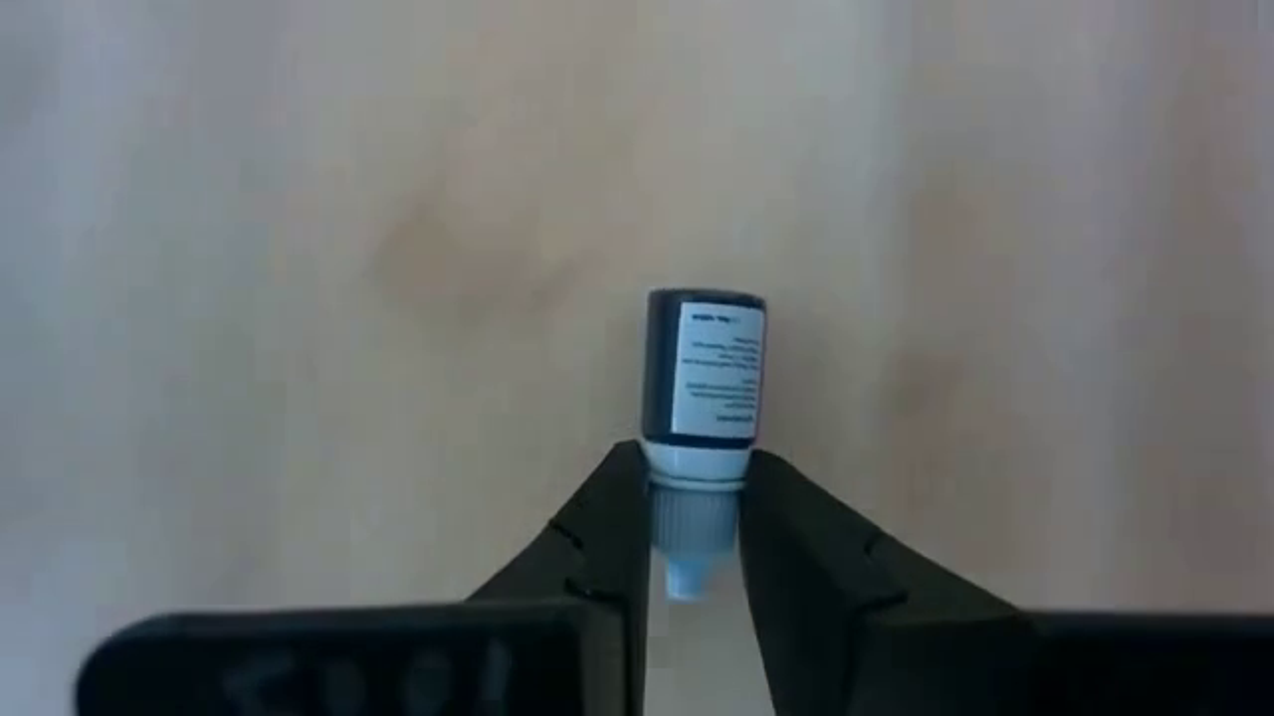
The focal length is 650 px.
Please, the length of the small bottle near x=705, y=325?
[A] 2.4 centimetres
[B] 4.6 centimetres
B
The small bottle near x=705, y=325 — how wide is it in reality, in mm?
16 millimetres
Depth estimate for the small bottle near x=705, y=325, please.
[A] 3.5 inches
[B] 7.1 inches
A
